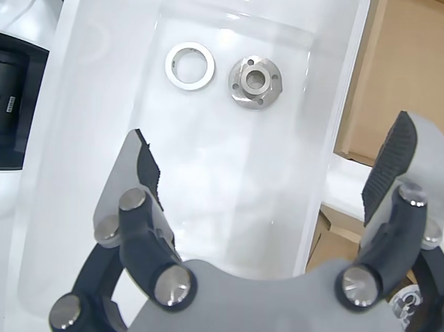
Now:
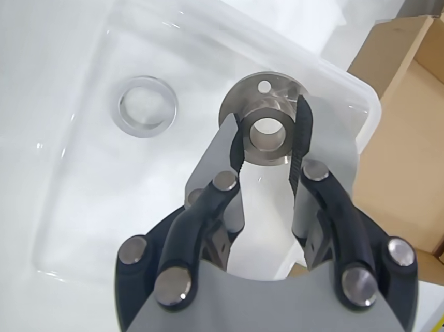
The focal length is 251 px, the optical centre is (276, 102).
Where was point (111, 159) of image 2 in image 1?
[170, 118]
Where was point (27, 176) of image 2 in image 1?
[105, 141]
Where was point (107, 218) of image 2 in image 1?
[171, 176]
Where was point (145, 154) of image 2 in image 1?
[196, 110]
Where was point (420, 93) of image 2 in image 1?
[437, 22]
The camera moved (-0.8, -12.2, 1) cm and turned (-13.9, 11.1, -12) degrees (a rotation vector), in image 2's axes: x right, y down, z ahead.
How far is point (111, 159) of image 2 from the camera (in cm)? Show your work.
Same point in image 1: (170, 118)
Lens distortion: small
Without the rotation = (170, 118) rotated by (13.9, -11.1, 12) degrees = (109, 24)
Disparity in y = 24 - 159 = -135 px
Pixels from centre = 24 - 102 = -78 px
Depth = (focal length × move down - pixels from centre × move ahead) / disparity = (251 × (-12.2) - (-78) × 1) / (-135) = (-3062.2 - (-78)) / (-135) = -2984.2 / (-135) = 22.1 cm
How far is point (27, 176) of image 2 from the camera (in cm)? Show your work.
Same point in image 1: (105, 141)
Lens distortion: too large to triangulate
Estimated depth ≈ 20.3 cm
